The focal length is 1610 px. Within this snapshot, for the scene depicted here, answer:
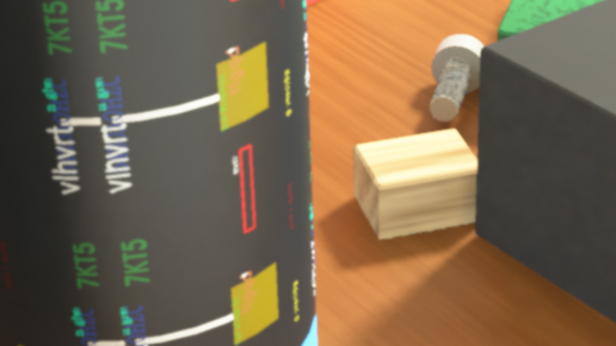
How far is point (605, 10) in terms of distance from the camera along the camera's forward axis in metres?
0.472

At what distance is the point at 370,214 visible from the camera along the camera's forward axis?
49.1 cm

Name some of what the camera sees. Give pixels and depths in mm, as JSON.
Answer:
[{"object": "block", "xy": [416, 183], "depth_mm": 479}, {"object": "bolt", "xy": [454, 74], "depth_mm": 547}]

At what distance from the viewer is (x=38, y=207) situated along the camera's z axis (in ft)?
1.073

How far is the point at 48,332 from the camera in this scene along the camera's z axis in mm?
344

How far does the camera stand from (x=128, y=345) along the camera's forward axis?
0.344 meters

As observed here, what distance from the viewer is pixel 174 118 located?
31.9 cm

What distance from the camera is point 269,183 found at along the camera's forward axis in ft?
1.127

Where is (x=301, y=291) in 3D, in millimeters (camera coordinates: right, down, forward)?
(-1, 27, 371)

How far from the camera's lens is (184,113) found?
320 mm

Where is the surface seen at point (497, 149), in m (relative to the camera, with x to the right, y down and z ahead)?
(0.055, -0.007, 0.464)
